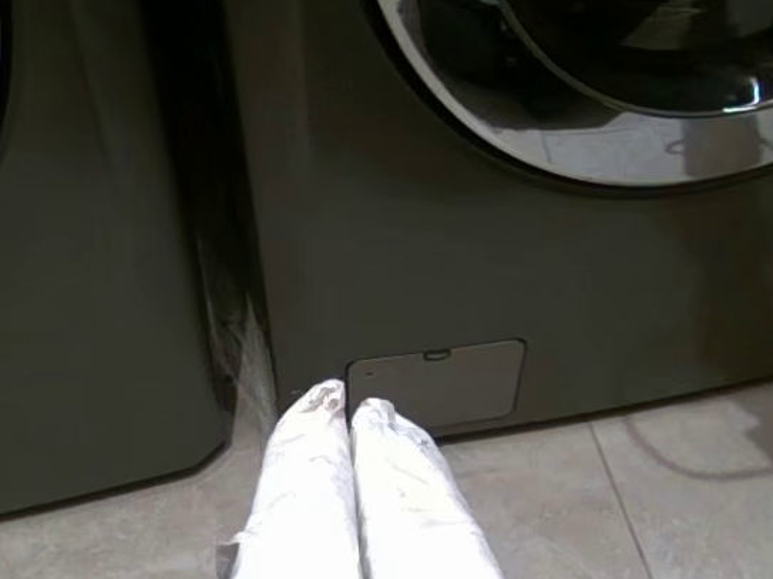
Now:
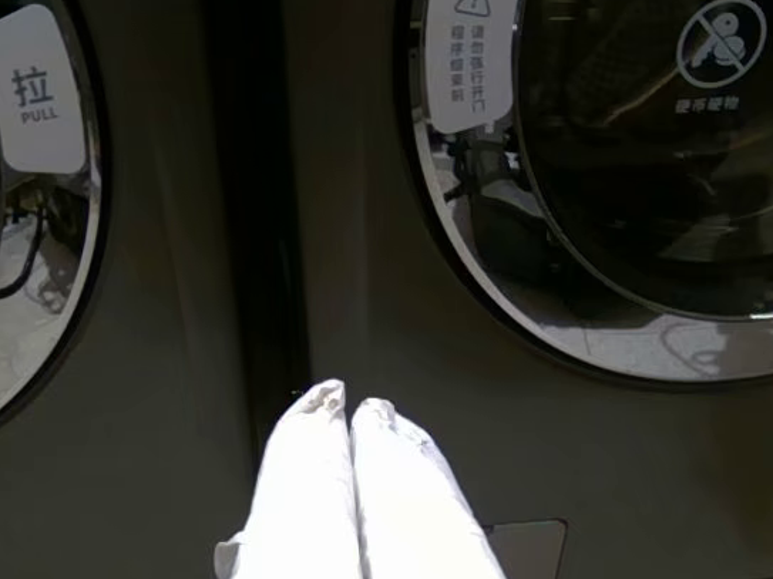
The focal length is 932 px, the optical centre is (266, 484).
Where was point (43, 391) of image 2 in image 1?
out of view
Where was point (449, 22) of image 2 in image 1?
out of view
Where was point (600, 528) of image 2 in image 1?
[559, 345]
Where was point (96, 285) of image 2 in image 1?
[6, 109]
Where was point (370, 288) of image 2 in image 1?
[311, 98]
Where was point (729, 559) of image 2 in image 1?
[688, 368]
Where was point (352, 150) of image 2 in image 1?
out of view
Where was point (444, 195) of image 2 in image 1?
out of view
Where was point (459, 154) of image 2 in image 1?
out of view
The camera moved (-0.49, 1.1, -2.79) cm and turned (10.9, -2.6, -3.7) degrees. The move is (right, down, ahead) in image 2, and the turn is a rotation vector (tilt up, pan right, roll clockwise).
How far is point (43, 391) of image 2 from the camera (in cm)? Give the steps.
In image 1: out of view, so can't triangulate
Depth ≈ 72.0 cm
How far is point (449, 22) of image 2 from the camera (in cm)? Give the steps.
In image 1: out of view, so can't triangulate
Depth ≈ 54.6 cm
